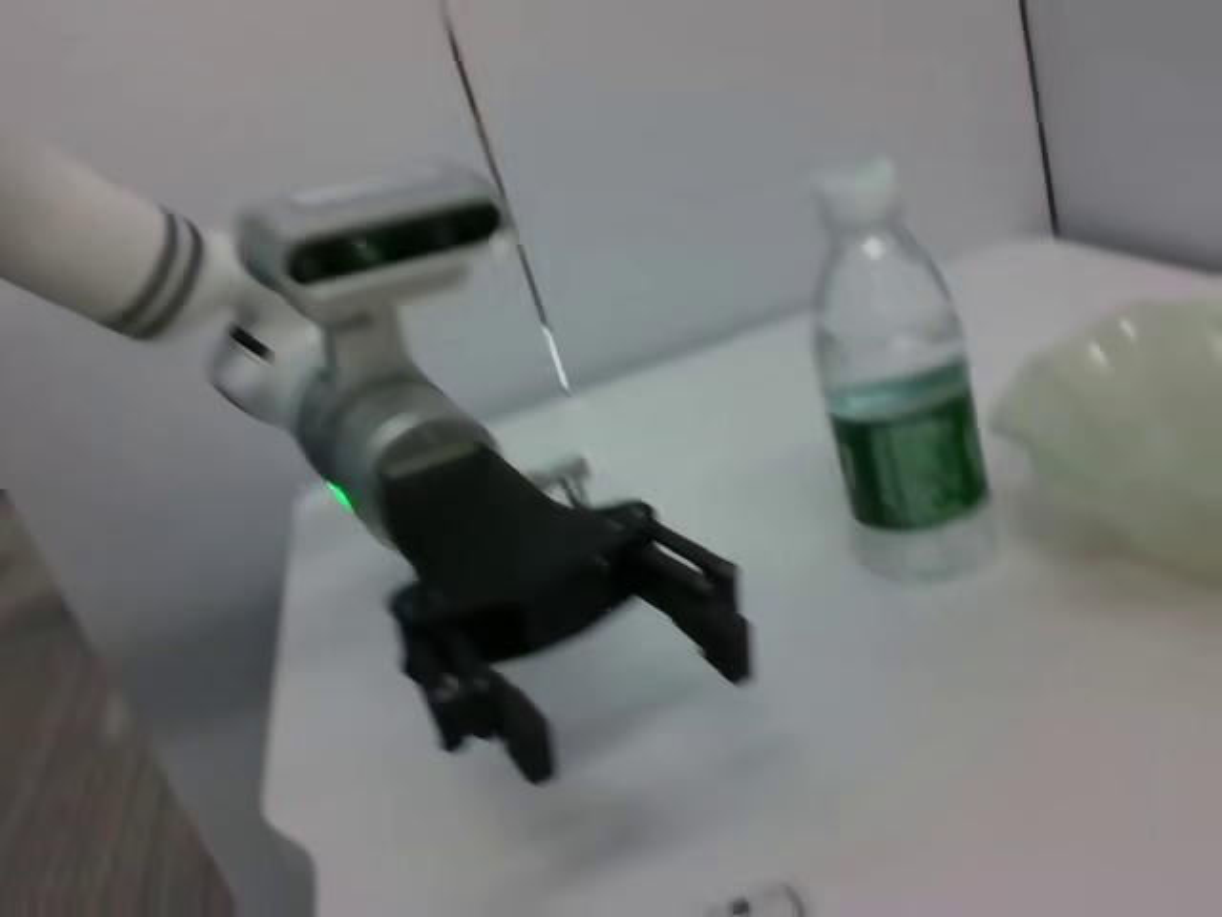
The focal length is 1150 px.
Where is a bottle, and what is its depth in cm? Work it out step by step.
Pixel: (888, 333)
Opposite edges: (860, 167), (928, 580)
Size in the image = sqrt((928 - 860)^2 + (580 - 167)^2) = 419 px
Physical size ≈ 17.3 cm
Distance from the camera = focal length * physical size / size in the image = 1150 * 17.3 / 419 = 47.5 cm
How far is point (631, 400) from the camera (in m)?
0.819
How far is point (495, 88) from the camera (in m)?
0.797
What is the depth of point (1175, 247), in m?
0.770
